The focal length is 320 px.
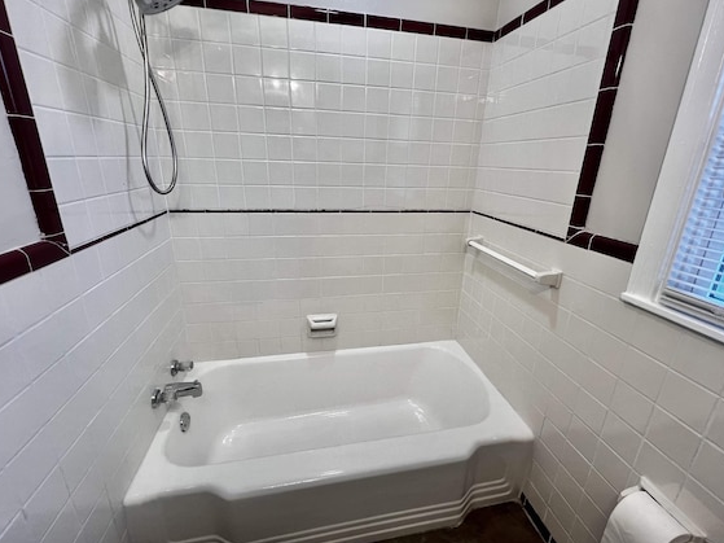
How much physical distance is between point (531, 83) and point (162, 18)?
1.37 meters

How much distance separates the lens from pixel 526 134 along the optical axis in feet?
3.97

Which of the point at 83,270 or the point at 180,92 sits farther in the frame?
the point at 180,92

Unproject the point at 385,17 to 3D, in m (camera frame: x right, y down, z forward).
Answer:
(0.10, -1.04, 1.32)

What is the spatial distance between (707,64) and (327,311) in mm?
1519

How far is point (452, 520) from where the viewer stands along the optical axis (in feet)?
4.09

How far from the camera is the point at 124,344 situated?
1.03 meters

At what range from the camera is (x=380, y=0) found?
130 centimetres

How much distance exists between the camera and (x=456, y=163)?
1.54 m

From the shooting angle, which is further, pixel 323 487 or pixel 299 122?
pixel 299 122

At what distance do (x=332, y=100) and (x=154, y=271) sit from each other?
3.23ft

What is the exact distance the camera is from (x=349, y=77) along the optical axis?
135 cm

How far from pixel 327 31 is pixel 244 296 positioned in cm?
119

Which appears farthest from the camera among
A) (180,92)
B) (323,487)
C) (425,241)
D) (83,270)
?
(425,241)

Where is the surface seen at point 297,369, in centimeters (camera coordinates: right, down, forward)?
(-33, 51, 170)

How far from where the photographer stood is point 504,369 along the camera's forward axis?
4.63ft

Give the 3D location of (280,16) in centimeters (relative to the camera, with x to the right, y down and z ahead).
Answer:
(-31, -98, 126)

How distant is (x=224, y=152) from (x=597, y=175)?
1358 millimetres

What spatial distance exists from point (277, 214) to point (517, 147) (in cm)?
105

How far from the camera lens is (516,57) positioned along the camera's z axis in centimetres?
126

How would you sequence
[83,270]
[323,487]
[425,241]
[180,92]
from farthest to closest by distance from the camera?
[425,241] > [180,92] > [323,487] > [83,270]

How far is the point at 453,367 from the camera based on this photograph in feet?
5.53

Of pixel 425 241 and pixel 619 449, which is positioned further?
pixel 425 241
